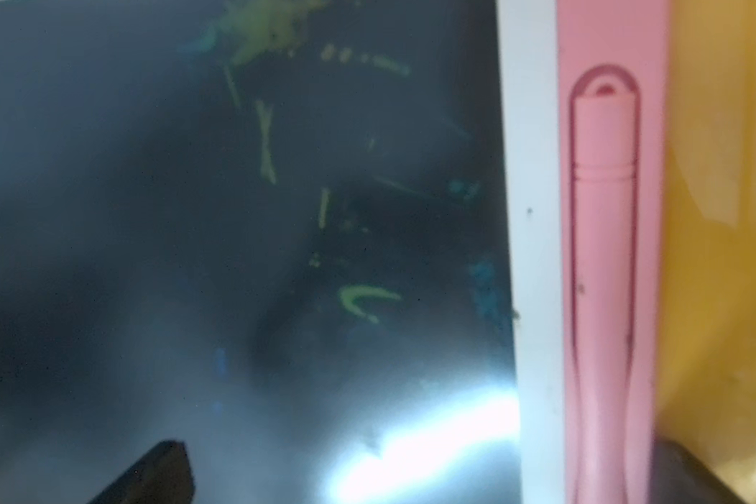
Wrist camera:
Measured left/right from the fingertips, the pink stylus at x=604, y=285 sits 3 centimetres right.
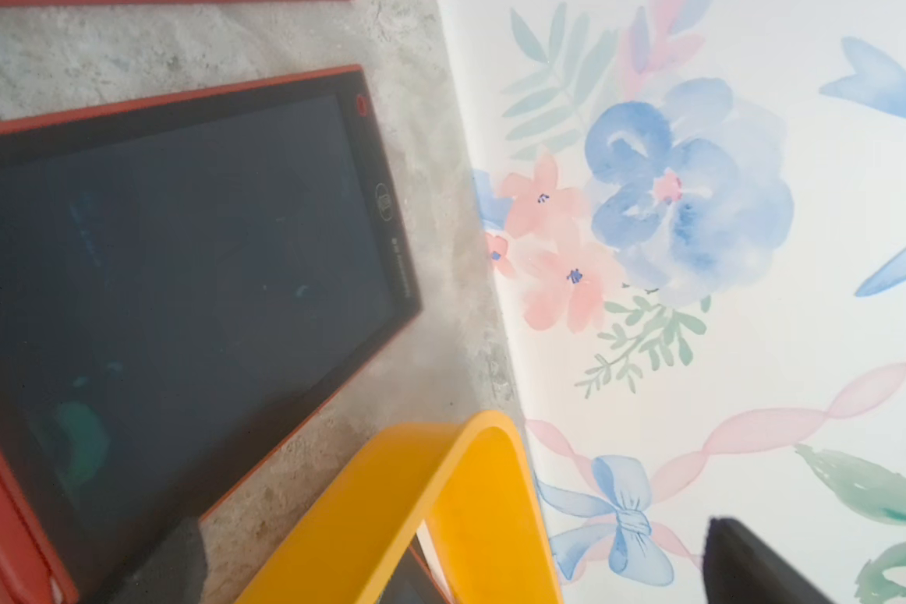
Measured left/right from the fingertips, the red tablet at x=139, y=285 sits 11 centimetres left.
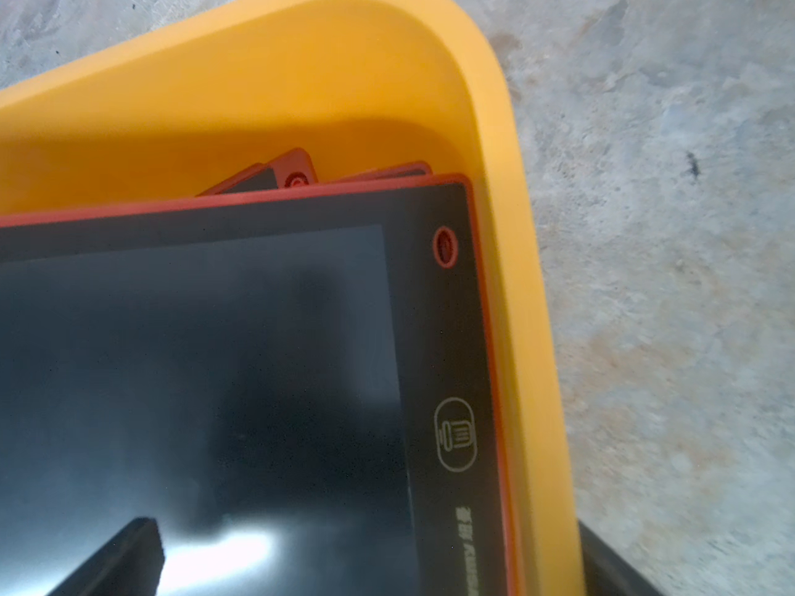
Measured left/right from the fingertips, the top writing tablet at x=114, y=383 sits 6 centimetres left.
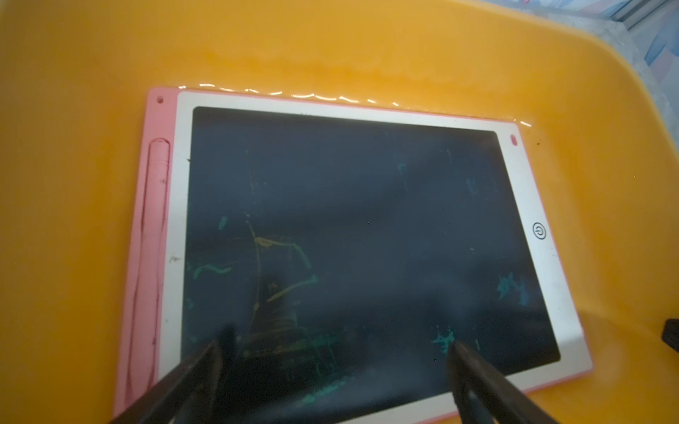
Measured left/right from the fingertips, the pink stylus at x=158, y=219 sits 9 centimetres left.
